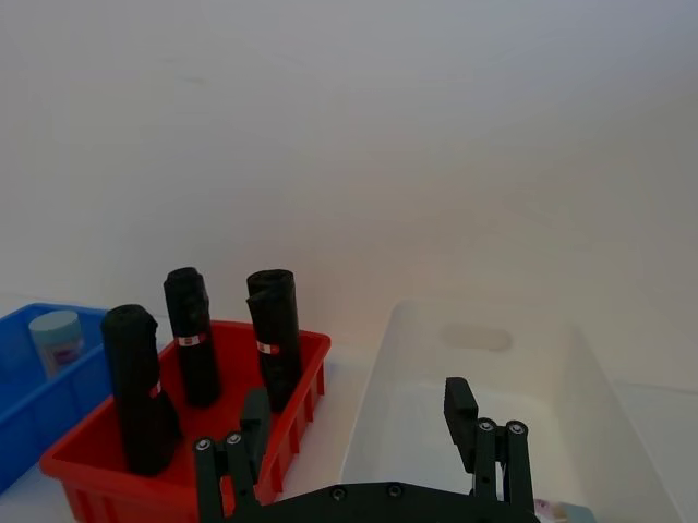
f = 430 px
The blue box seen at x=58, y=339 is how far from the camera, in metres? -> 0.494
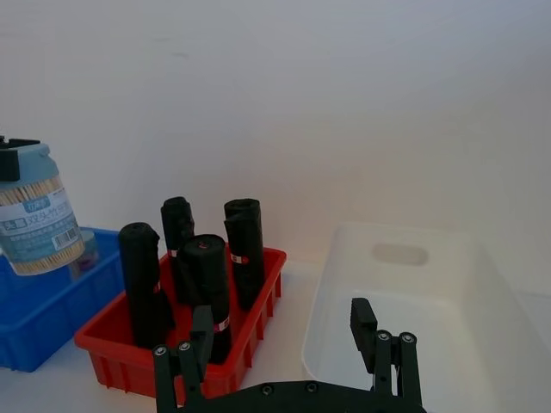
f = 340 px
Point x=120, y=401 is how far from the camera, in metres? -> 0.362
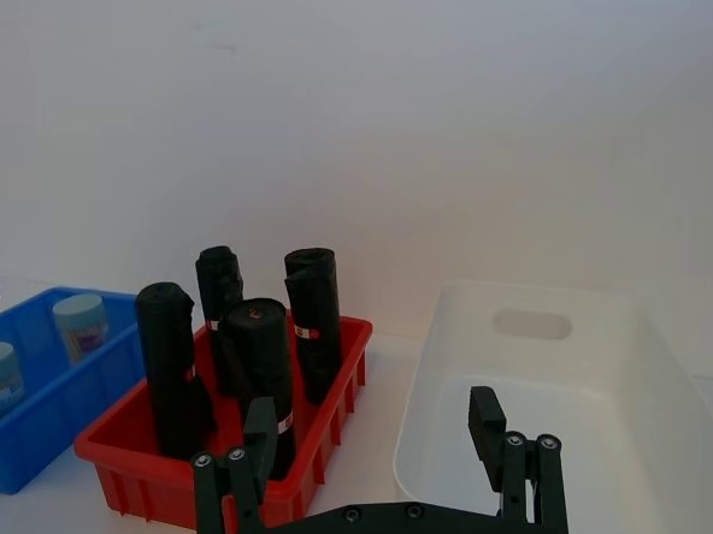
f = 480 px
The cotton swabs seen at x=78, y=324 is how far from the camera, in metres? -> 0.517
